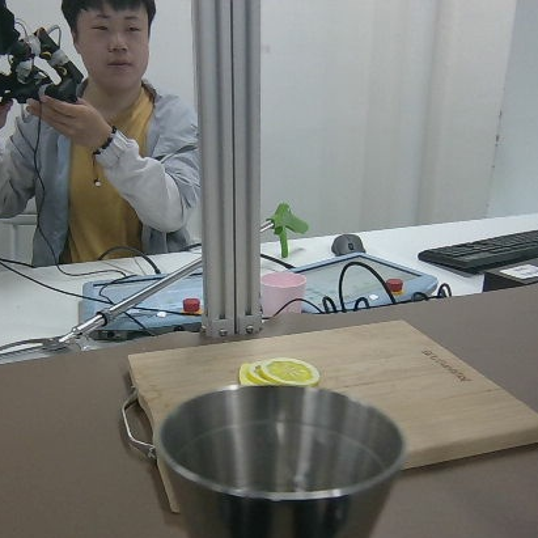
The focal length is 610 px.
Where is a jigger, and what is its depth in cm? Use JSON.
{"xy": [282, 474], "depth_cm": 17.1}
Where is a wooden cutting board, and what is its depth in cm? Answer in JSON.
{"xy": [450, 412], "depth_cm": 53.0}
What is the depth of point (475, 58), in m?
2.283
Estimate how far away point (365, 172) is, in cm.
288.3
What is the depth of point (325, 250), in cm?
140.8
